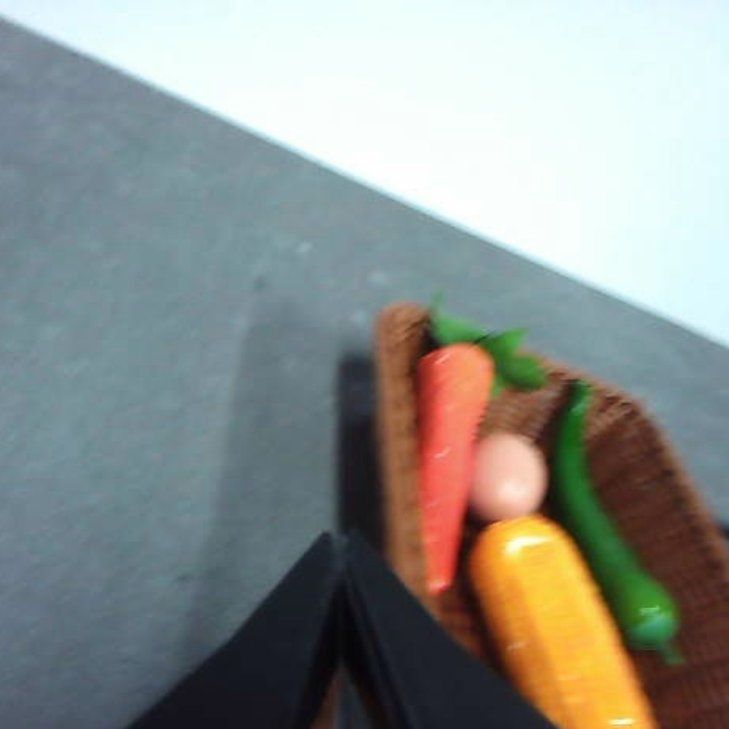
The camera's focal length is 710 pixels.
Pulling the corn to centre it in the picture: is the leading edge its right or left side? Left.
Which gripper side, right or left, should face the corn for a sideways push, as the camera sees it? Right.
